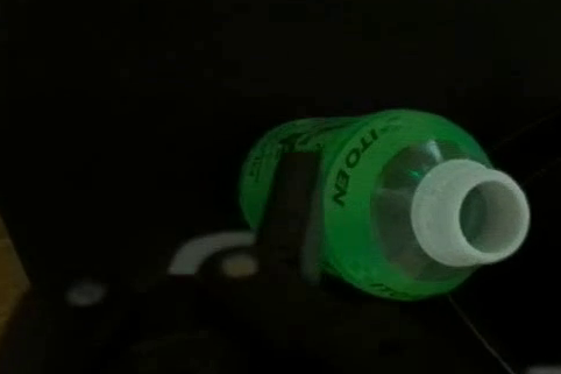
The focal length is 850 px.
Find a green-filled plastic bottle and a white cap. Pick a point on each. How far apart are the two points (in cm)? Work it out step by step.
Green-filled plastic bottle: at (424, 211), depth ≈ 24.7 cm
White cap: at (455, 178), depth ≈ 24.5 cm
Gap across the image ≈ 1.3 cm
Depth gap = 24.7 - 24.5 = 0.2 cm
Total distance = √(gap across the image² + depth gap²) = √(1.3² + 0.2²) = 1.3 cm
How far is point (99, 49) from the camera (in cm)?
40.7
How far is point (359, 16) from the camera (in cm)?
45.7
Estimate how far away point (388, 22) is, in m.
0.463
